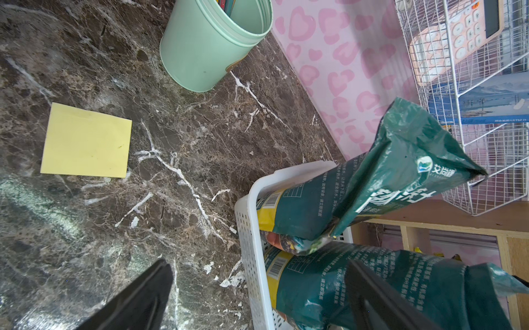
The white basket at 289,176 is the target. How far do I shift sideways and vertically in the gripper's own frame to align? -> 51 mm right, 67 mm down
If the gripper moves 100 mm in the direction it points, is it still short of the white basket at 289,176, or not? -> yep
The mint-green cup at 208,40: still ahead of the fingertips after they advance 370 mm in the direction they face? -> nope
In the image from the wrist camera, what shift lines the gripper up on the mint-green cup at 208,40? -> 62 mm left, 113 mm up
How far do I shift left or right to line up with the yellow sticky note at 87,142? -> 214 mm left
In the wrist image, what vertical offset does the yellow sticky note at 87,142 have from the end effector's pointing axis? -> 7 mm up
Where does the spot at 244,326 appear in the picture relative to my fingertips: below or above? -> below
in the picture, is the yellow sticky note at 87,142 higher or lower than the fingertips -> higher
